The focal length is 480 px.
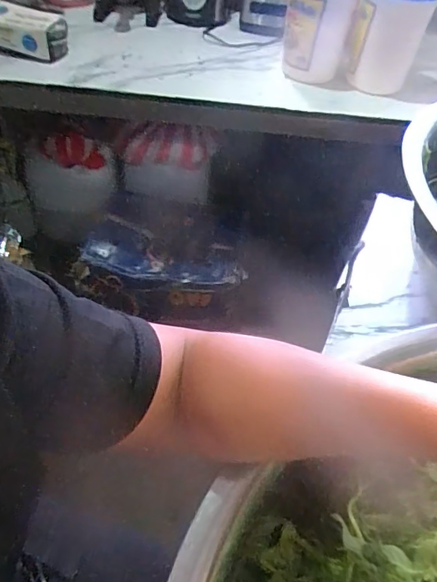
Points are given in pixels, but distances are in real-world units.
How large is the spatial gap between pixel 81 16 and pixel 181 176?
52.4 cm

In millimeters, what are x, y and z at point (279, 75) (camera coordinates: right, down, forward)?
(153, -537, 1187)

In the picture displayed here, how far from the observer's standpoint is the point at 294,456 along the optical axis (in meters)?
0.308

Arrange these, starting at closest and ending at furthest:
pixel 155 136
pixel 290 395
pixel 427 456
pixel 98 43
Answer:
pixel 427 456
pixel 290 395
pixel 98 43
pixel 155 136

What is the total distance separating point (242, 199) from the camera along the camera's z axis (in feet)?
5.044

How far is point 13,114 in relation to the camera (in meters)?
1.166

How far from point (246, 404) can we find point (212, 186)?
4.331 ft

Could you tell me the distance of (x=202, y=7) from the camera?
1426 millimetres

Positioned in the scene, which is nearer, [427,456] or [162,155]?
[427,456]

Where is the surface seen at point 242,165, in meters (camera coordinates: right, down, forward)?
(0.075, -0.382, 1.452)

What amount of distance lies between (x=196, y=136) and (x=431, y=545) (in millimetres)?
1251

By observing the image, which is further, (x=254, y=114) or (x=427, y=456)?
(x=254, y=114)

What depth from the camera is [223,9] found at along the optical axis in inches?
56.09

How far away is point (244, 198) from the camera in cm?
153.6

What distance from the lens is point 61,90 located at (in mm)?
1082

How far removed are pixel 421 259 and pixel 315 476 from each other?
39.6 cm

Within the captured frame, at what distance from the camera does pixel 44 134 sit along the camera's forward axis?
1.217m

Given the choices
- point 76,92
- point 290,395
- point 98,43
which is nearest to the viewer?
point 290,395

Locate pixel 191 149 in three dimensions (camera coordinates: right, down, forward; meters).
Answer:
(-0.082, -0.429, 1.450)

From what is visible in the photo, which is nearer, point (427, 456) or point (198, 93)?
point (427, 456)

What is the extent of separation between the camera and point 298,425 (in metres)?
0.302

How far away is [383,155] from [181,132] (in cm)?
57.0

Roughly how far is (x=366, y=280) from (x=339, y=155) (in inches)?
18.95
